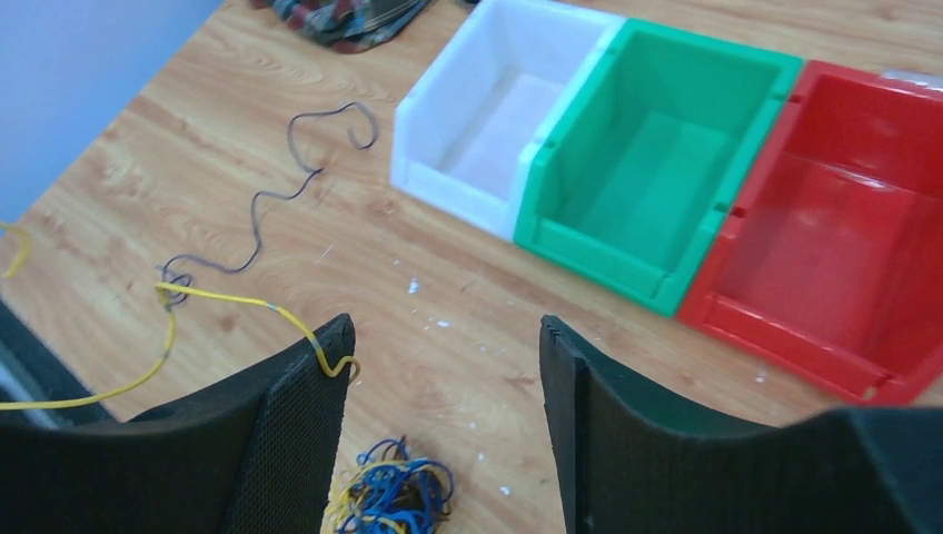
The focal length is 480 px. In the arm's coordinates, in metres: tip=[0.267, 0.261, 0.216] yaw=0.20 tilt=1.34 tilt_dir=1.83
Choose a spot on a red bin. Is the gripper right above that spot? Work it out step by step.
Red bin: at (816, 289)
Where the gripper would land: (525, 423)
Error right in the image ≈ 0.200 m
Error up in the image ≈ 0.079 m
Image right, in the arm's axes = (cos(yaw), sin(yaw)) = (cos(0.20), sin(0.20)) = (0.980, 0.199)
Image up, in the arm's axes = (-sin(yaw), cos(yaw)) = (-0.199, 0.980)
Move = error right * image right + error up * image up = 0.200 * (0.980, 0.199) + 0.079 * (-0.199, 0.980) = (0.180, 0.117) m
New position = tip + move = (0.267, 0.261) + (0.180, 0.117) = (0.447, 0.378) m
Distance to move = sqrt(0.180^2 + 0.117^2) = 0.215 m
Lined up (within 0.02 m)? 0.215 >= 0.02, so no
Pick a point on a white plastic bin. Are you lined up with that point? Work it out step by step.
White plastic bin: at (479, 111)
Where the gripper would land: (525, 423)
Error right in the image ≈ -0.028 m
Error up in the image ≈ 0.279 m
Image right, in the arm's axes = (cos(yaw), sin(yaw)) = (cos(0.20), sin(0.20)) = (0.980, 0.199)
Image up, in the arm's axes = (-sin(yaw), cos(yaw)) = (-0.199, 0.980)
Move = error right * image right + error up * image up = -0.028 * (0.980, 0.199) + 0.279 * (-0.199, 0.980) = (-0.083, 0.268) m
New position = tip + move = (0.267, 0.261) + (-0.083, 0.268) = (0.184, 0.529) m
Distance to move = sqrt((-0.083)^2 + 0.268^2) = 0.281 m
Lined up (within 0.02 m)? 0.281 >= 0.02, so no
